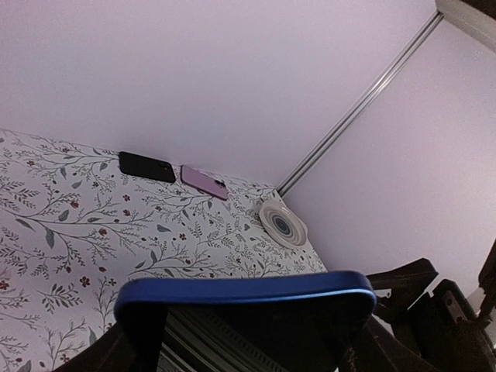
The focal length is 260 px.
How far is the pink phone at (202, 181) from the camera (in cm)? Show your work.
True size ≈ 15.0 cm
Edges: (180, 172), (228, 193)
Apparent size = √((228 - 180)² + (193 - 172)²) = 52 px
Depth = focal length × true size / apparent size = 260 × 15.0 / 52 = 75.0 cm
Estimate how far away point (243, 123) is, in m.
0.701
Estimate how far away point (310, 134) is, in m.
0.867
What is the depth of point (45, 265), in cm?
29.8
